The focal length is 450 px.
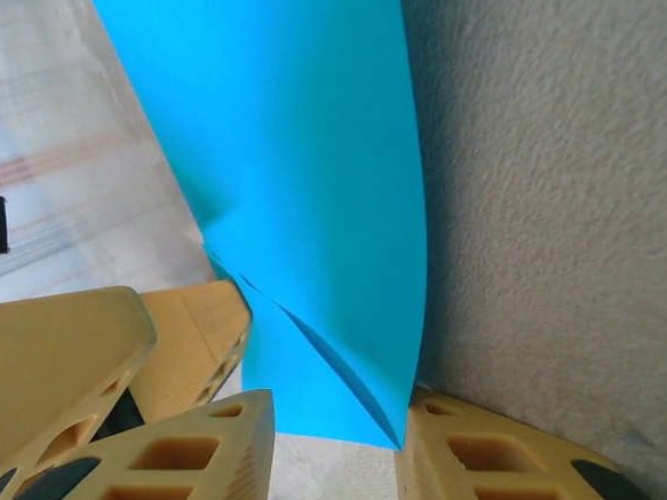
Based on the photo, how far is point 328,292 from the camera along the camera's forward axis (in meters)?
0.098

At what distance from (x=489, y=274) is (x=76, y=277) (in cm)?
66.4

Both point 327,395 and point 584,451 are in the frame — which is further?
point 327,395

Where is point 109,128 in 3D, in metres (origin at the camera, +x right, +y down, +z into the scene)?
(-0.093, -0.050, 0.185)

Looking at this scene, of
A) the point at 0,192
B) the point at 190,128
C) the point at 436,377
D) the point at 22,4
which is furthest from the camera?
the point at 0,192

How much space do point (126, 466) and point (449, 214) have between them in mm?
58

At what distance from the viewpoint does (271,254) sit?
112 millimetres

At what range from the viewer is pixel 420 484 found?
0.234ft

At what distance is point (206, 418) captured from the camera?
3.04 inches

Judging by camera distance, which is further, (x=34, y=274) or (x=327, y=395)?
(x=34, y=274)

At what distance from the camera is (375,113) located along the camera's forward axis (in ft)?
0.211

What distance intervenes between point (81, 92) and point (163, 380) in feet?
0.423

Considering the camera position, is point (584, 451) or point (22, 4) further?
point (22, 4)

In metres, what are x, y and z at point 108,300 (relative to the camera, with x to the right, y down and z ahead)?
(-0.049, 0.011, 0.097)

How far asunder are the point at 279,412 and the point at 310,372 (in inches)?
1.51

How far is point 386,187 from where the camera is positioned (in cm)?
6.9

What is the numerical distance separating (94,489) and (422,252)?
5.5 cm

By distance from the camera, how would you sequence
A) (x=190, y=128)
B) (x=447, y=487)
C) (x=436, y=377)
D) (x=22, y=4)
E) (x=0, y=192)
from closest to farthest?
(x=447, y=487)
(x=436, y=377)
(x=190, y=128)
(x=22, y=4)
(x=0, y=192)

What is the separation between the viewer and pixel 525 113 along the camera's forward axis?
4.9 cm

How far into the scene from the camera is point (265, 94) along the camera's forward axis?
0.268 ft

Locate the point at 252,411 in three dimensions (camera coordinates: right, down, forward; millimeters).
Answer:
(-14, 28, 80)

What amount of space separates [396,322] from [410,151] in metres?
0.034

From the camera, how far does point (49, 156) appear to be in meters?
0.365
